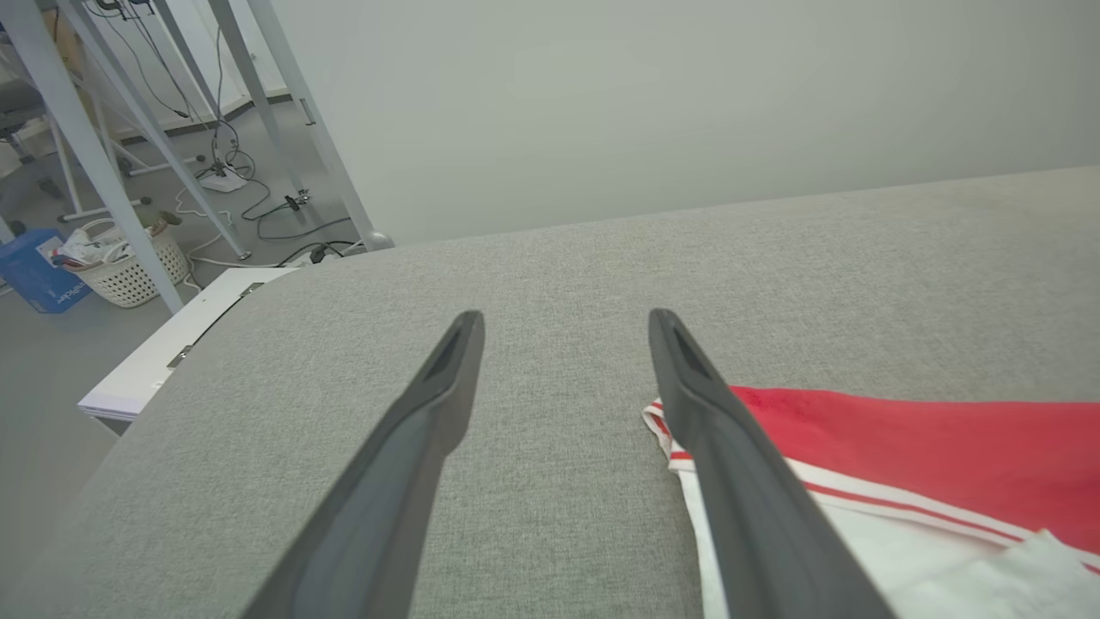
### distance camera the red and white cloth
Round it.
0.16 metres

